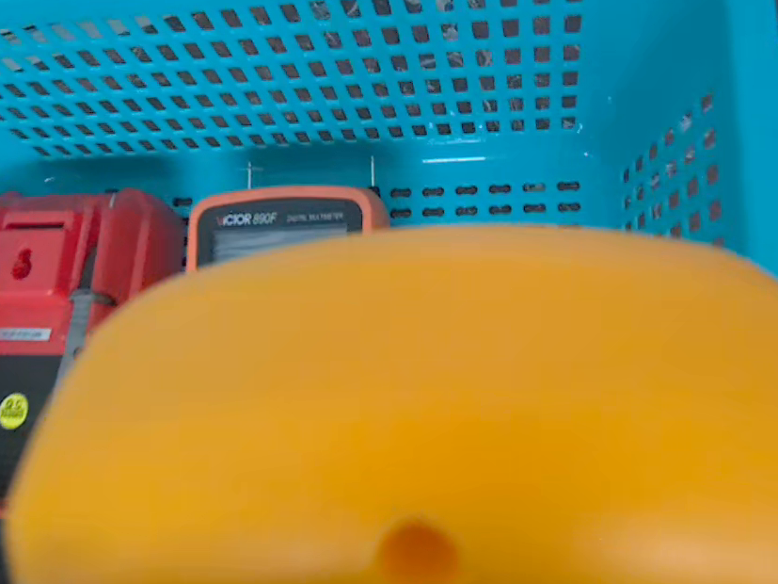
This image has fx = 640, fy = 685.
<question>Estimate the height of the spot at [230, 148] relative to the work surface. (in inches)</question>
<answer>0.8 inches</answer>
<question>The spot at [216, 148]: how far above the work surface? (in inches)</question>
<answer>0.7 inches</answer>
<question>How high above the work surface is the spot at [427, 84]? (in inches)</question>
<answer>1.8 inches</answer>
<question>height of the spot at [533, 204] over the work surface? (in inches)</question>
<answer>0.0 inches</answer>
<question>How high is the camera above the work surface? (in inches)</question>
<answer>11.1 inches</answer>
